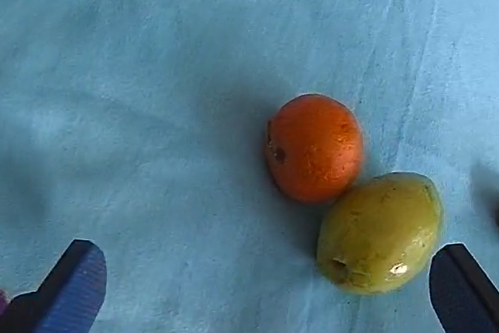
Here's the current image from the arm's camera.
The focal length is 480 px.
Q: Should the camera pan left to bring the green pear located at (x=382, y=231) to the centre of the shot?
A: No.
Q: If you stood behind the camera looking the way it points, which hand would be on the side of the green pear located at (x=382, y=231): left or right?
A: Right.
